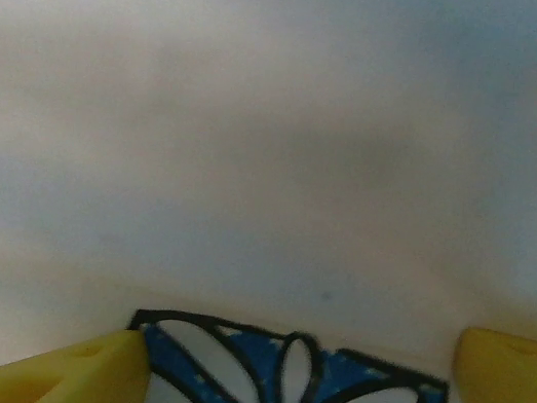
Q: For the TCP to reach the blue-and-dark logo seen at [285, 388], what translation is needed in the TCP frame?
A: 0.4 centimetres left, 1.1 centimetres down and 0.1 centimetres back, relative to the hand.
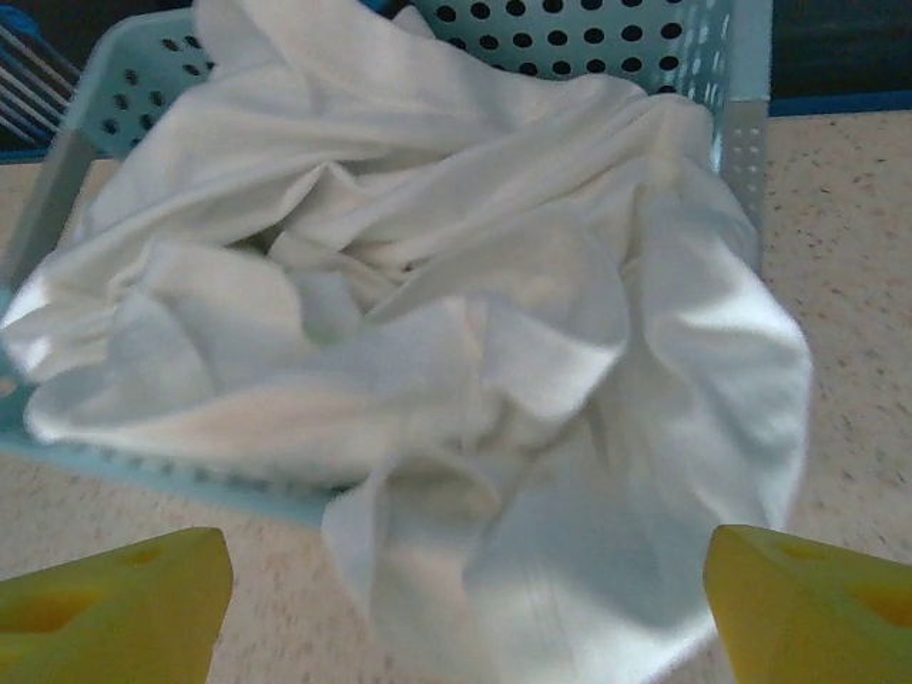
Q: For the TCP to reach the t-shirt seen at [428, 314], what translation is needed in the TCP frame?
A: 1.0 centimetres left, 0.9 centimetres up and 8.2 centimetres forward, relative to the hand.
